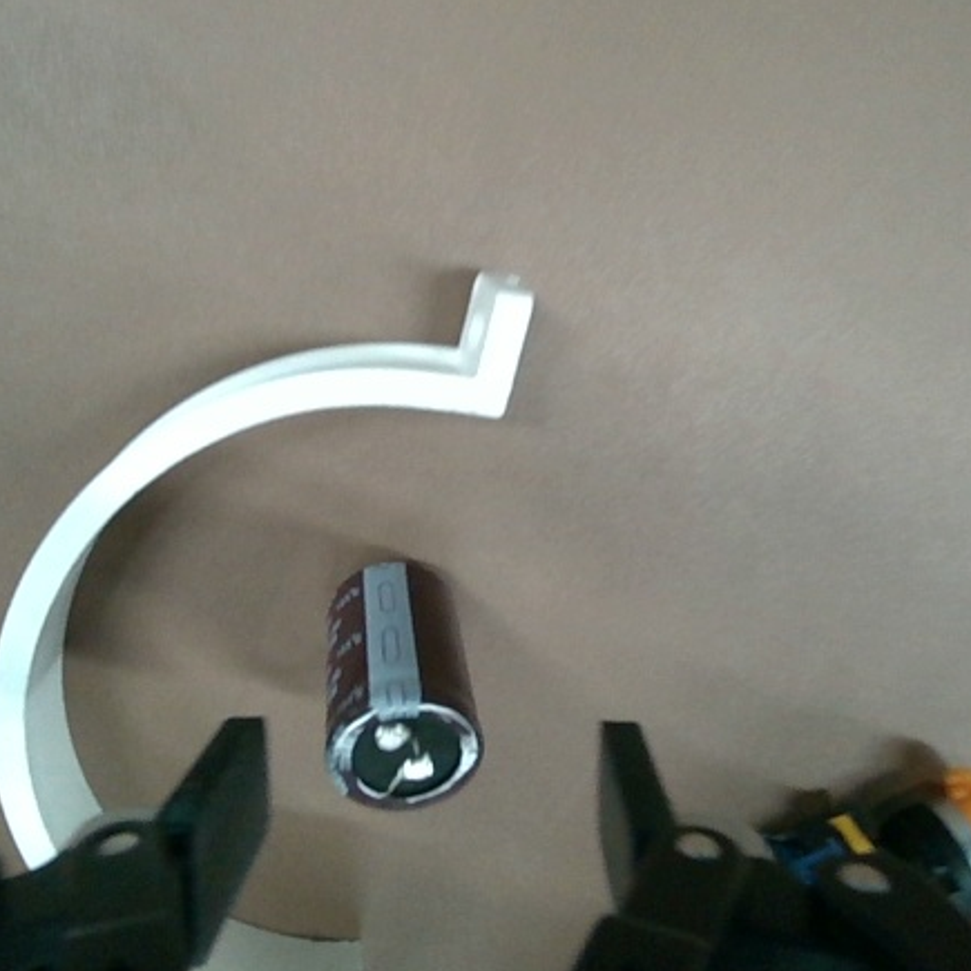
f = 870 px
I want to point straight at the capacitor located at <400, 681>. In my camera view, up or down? up
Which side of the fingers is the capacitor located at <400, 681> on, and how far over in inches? left by 0.2
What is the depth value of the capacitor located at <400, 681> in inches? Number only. 6.0
